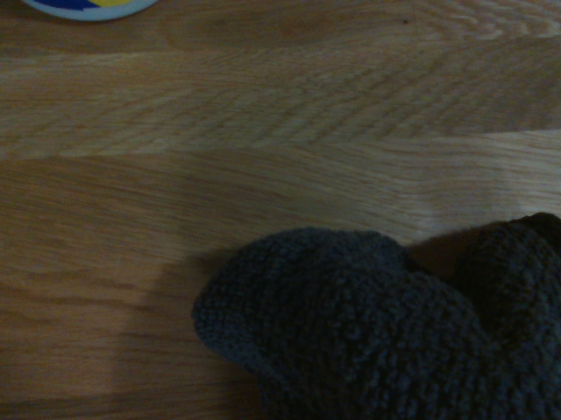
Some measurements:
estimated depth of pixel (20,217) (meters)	0.213
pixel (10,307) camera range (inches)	8.0
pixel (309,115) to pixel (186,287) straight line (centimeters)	9.1
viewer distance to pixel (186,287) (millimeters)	211
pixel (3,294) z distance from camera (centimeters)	20.5
